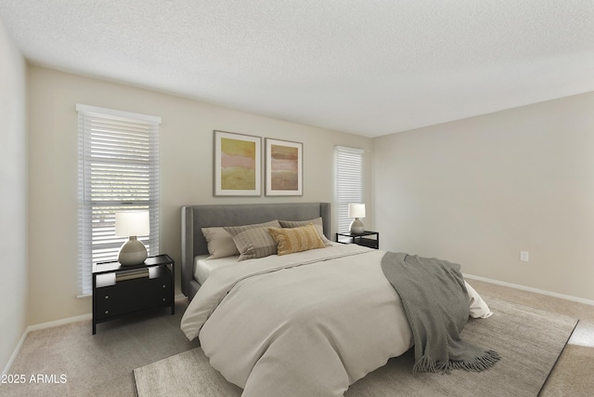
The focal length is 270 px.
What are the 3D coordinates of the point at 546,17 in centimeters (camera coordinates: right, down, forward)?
(168, -122, 185)

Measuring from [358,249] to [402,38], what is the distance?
7.21 ft

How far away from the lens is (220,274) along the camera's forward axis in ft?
7.95

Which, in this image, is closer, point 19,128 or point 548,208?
point 19,128

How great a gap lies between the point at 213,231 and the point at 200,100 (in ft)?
5.45

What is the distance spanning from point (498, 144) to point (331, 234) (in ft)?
9.29

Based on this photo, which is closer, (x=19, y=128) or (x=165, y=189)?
(x=19, y=128)

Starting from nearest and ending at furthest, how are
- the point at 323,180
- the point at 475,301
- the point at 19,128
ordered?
1. the point at 19,128
2. the point at 475,301
3. the point at 323,180

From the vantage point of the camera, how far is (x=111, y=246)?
9.55 ft

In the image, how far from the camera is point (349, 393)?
1.77 metres

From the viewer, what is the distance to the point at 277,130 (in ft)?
13.9

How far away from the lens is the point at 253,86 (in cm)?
303

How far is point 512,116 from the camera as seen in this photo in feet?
12.5

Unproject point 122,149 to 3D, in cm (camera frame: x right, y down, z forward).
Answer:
(-189, -53, 297)

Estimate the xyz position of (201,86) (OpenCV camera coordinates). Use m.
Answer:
(-1.05, -1.23, 3.03)

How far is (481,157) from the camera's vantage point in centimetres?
411

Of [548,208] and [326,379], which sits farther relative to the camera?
[548,208]

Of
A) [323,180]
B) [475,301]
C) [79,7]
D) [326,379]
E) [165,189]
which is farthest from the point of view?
[323,180]

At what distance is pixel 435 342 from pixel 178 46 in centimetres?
303

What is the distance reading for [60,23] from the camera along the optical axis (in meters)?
1.95

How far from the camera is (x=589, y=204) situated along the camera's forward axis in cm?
324

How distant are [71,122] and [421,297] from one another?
3.61 meters

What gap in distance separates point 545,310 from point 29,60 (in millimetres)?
5759
